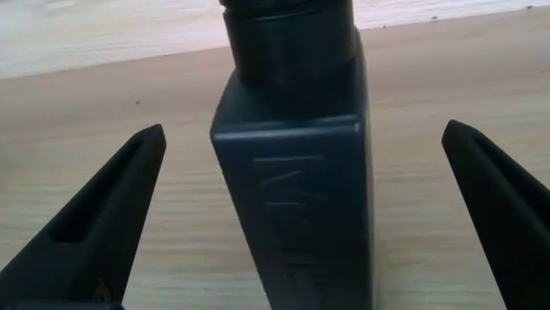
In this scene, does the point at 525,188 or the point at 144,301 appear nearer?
the point at 525,188

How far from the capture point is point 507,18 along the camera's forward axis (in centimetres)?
31.3

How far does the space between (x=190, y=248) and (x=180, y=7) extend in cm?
29.4

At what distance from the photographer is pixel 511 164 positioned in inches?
3.67

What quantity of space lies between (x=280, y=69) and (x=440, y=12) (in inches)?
12.72

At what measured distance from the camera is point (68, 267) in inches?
2.69

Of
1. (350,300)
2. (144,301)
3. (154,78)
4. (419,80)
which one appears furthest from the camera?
(154,78)

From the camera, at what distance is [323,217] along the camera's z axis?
84 mm

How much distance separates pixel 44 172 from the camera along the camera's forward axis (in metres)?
0.26

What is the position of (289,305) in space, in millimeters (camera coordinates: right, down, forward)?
(4, 45, 107)

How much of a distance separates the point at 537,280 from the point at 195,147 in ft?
0.69

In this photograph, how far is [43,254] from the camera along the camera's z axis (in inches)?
2.79

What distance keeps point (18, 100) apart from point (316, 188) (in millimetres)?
444

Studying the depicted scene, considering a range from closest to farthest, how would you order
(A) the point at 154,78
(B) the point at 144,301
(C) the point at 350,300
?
(C) the point at 350,300 → (B) the point at 144,301 → (A) the point at 154,78

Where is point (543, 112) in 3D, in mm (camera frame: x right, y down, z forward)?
(157, -25, 206)

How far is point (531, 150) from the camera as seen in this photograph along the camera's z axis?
0.18m

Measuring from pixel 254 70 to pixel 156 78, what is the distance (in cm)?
31.3

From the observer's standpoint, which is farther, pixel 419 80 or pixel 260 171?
pixel 419 80

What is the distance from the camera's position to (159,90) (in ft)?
1.12

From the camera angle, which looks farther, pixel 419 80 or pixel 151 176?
pixel 419 80

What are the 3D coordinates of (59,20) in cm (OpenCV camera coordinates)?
(-25.1, -15.7, 41.5)

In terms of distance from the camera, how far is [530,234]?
0.08 m

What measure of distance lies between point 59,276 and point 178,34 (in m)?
0.37
